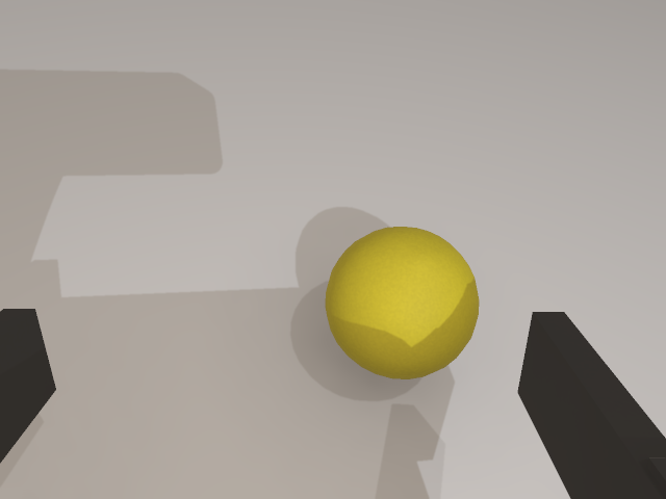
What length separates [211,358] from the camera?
15.0cm

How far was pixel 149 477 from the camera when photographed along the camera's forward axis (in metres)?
0.13

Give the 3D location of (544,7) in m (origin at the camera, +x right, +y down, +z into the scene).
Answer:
(0.133, -0.152, 0.322)

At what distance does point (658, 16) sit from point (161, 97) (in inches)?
12.87

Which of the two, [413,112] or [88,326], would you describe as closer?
[88,326]

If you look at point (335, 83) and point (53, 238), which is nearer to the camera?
point (53, 238)

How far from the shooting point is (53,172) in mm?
182

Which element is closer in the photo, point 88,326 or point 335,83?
point 88,326

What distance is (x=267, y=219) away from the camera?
7.25 inches

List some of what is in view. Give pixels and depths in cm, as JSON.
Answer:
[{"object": "ball", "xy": [402, 303], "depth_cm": 12.5}]

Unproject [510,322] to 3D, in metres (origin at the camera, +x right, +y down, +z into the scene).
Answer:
(0.060, 0.025, 0.174)

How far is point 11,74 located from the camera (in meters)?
0.21

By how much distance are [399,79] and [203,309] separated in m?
0.15

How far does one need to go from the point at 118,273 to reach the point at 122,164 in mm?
49

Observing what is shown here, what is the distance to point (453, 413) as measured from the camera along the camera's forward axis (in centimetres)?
15.1

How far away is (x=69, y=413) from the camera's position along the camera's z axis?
13.4 cm

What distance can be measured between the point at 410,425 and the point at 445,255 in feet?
0.17

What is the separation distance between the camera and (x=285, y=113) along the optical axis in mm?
221
